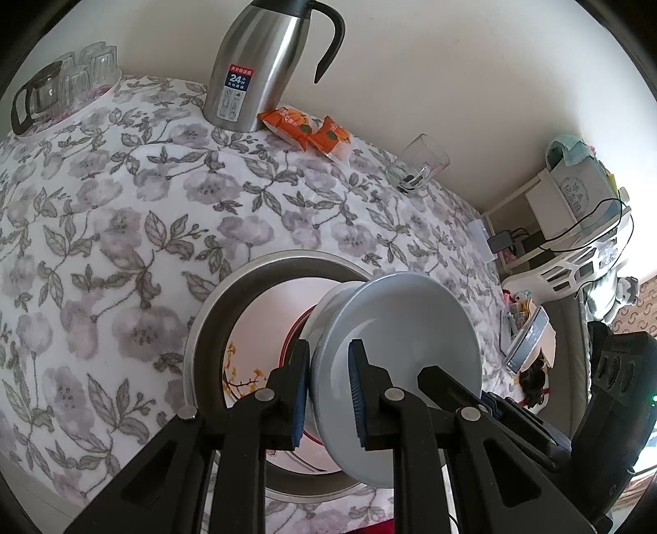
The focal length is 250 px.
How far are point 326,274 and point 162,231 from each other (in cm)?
18.7

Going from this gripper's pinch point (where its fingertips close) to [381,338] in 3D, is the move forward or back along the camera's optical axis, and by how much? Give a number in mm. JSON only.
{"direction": "forward", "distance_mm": 22}

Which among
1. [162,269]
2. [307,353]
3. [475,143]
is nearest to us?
[307,353]

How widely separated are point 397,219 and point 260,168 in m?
0.245

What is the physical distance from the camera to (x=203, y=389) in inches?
6.01

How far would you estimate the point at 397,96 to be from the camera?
417mm

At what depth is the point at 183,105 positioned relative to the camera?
0.992 feet

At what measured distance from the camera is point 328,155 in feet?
1.250

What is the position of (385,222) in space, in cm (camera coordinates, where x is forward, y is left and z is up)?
(40.5, -9.7, 10.0)

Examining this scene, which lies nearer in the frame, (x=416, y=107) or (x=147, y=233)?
(x=147, y=233)

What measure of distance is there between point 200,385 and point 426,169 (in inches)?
17.27

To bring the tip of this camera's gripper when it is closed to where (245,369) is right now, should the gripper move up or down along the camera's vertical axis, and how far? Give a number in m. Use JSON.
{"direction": "down", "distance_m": 0.036}

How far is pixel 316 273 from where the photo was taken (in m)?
0.236

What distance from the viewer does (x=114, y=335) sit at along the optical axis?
0.173 meters

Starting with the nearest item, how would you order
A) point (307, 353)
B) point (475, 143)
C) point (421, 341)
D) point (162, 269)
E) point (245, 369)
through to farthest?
point (307, 353)
point (421, 341)
point (245, 369)
point (162, 269)
point (475, 143)

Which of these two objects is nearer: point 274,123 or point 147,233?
point 147,233

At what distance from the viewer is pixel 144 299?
0.659ft

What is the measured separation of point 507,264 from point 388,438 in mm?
744

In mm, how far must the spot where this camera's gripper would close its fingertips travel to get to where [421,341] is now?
67

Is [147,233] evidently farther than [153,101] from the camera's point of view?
No

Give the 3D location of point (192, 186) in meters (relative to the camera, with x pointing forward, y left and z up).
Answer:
(0.267, 0.170, 0.121)

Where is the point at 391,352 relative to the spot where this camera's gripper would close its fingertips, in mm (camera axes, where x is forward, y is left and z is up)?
(26, -42, -11)

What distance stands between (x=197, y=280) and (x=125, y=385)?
13.3 centimetres

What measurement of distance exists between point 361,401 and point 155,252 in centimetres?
25.2

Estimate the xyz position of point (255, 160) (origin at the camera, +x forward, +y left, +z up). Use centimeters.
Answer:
(31.7, 10.3, 17.3)

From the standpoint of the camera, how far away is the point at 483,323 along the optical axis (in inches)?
17.43

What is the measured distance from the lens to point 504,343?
47.3 cm
